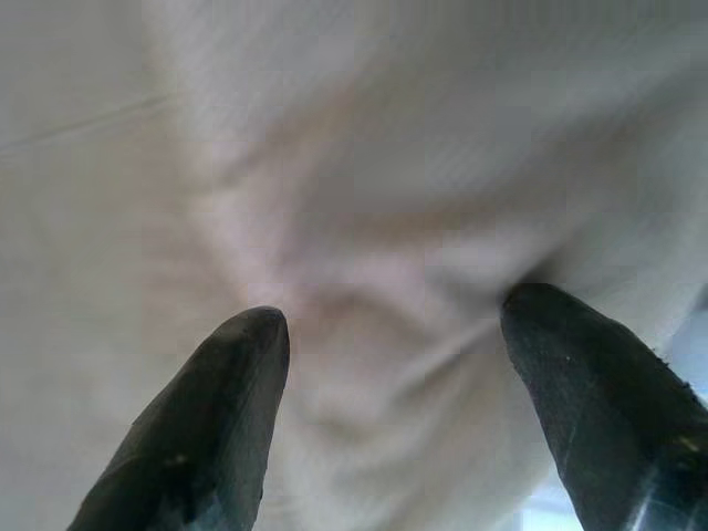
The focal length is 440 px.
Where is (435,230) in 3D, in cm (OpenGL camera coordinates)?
(1.6, 0.8, -9.0)

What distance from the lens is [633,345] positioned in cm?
6.8

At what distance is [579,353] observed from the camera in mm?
71

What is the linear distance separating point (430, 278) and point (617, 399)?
42mm

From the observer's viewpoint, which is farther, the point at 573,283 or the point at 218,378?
the point at 573,283

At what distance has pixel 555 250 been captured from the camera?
0.09 metres

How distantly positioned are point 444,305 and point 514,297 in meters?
0.02

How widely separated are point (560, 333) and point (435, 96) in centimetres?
4.8

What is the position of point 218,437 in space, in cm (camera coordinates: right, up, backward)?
(-1.8, -2.3, -6.1)

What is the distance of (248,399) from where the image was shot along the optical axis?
72 mm

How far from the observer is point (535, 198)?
3.40 inches

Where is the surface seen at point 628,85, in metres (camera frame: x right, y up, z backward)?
(0.047, 0.031, -0.075)

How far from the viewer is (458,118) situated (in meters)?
0.08

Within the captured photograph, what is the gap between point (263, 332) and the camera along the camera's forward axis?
0.09m

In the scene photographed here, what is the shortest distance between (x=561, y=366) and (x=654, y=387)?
0.02m

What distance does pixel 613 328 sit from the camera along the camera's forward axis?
7.2cm

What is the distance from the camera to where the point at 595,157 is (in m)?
0.09

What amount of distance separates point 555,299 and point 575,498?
37 mm

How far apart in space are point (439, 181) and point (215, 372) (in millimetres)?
53

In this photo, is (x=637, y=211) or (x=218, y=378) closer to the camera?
(x=218, y=378)

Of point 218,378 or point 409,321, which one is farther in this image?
point 409,321
